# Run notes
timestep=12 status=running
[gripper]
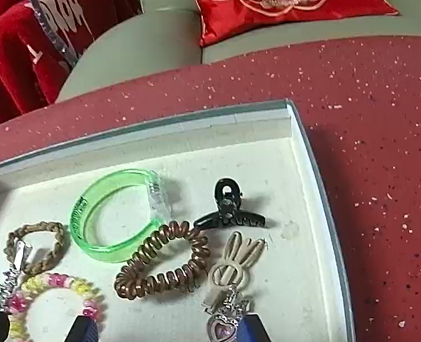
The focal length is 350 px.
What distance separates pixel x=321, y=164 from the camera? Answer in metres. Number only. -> 0.250
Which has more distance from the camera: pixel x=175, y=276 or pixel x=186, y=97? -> pixel x=186, y=97
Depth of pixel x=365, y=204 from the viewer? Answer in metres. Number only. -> 0.218
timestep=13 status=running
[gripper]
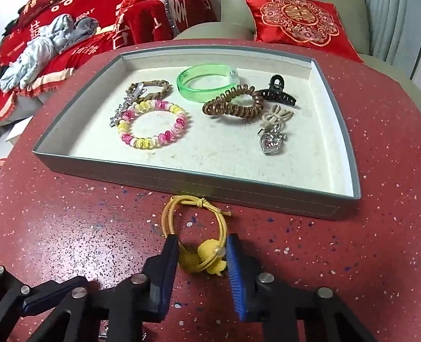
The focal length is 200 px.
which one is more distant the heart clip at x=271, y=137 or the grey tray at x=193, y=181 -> heart clip
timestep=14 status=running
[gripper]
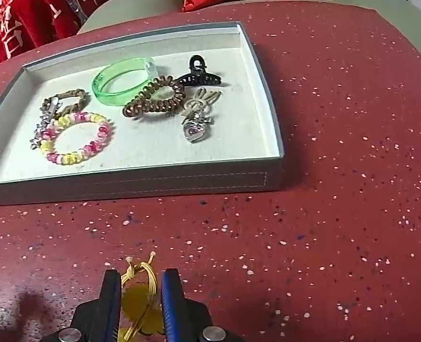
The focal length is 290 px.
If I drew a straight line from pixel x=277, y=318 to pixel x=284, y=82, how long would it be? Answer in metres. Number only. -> 0.223
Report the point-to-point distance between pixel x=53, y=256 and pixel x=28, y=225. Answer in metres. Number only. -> 0.044
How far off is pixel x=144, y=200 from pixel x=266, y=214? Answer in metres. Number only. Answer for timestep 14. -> 0.089
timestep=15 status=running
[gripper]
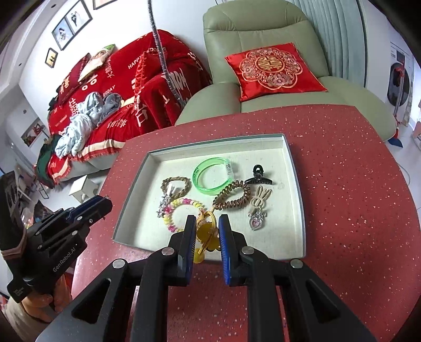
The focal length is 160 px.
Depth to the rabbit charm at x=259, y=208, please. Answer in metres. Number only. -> 0.223
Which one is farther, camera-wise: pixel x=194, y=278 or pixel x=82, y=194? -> pixel x=82, y=194
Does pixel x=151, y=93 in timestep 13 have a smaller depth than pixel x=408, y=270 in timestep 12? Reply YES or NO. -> NO.
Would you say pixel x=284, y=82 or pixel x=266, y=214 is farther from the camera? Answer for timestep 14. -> pixel x=284, y=82
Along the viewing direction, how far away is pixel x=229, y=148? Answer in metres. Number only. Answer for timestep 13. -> 0.170
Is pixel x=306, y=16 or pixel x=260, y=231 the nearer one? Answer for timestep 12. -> pixel x=260, y=231
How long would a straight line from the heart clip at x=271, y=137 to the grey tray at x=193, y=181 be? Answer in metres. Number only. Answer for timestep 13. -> 0.085
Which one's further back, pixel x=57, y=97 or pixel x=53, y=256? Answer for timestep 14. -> pixel x=57, y=97
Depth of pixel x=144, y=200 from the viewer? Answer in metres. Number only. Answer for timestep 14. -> 0.211
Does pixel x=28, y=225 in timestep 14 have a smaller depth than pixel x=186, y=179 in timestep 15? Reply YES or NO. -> YES.
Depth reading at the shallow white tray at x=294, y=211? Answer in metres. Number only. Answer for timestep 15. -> 0.204
